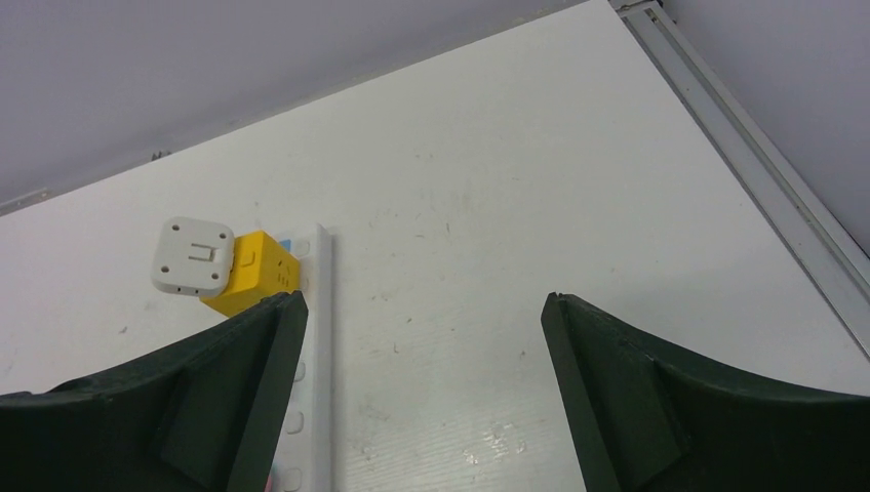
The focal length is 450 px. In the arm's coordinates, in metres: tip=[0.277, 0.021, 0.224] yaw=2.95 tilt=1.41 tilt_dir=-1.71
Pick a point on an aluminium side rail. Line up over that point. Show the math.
Aluminium side rail: pixel (748, 175)
Where the gripper would land: (514, 415)
Gap right in the picture ~ 0.226 m
Gap up in the picture ~ 0.195 m
Picture right, in the arm's axes = (cos(yaw), sin(yaw)) = (cos(2.95), sin(2.95)) = (-0.982, 0.190)
Picture up, in the arm's axes = (-sin(yaw), cos(yaw)) = (-0.190, -0.982)
Move = gap right * picture right + gap up * picture up = 0.226 * (-0.982, 0.190) + 0.195 * (-0.190, -0.982) = (-0.259, -0.149) m
Target = tip + move = (0.277, 0.021) + (-0.259, -0.149) = (0.018, -0.128) m
Distance to move = sqrt((-0.259)**2 + (-0.149)**2) = 0.299 m
Lined up before the move (within 0.02 m)? 0.299 >= 0.02, so no
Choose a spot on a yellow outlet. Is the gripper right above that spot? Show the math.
Yellow outlet: pixel (251, 275)
Where the gripper would land: (514, 415)
Gap right in the picture ~ -0.194 m
Gap up in the picture ~ 0.104 m
Picture right, in the arm's axes = (cos(yaw), sin(yaw)) = (cos(2.95), sin(2.95)) = (-0.982, 0.190)
Picture up, in the arm's axes = (-sin(yaw), cos(yaw)) = (-0.190, -0.982)
Move = gap right * picture right + gap up * picture up = -0.194 * (-0.982, 0.190) + 0.104 * (-0.190, -0.982) = (0.171, -0.139) m
Target = tip + move = (0.277, 0.021) + (0.171, -0.139) = (0.448, -0.118) m
Distance to move = sqrt(0.171**2 + (-0.139)**2) = 0.220 m
Lined up (within 0.02 m)? 0.220 >= 0.02, so no
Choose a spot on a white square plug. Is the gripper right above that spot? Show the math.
White square plug: pixel (194, 256)
Where the gripper would land: (514, 415)
Gap right in the picture ~ -0.229 m
Gap up in the picture ~ 0.111 m
Picture right, in the arm's axes = (cos(yaw), sin(yaw)) = (cos(2.95), sin(2.95)) = (-0.982, 0.190)
Picture up, in the arm's axes = (-sin(yaw), cos(yaw)) = (-0.190, -0.982)
Move = gap right * picture right + gap up * picture up = -0.229 * (-0.982, 0.190) + 0.111 * (-0.190, -0.982) = (0.204, -0.153) m
Target = tip + move = (0.277, 0.021) + (0.204, -0.153) = (0.481, -0.132) m
Distance to move = sqrt(0.204**2 + (-0.153)**2) = 0.255 m
Lined up (within 0.02 m)? 0.255 >= 0.02, so no
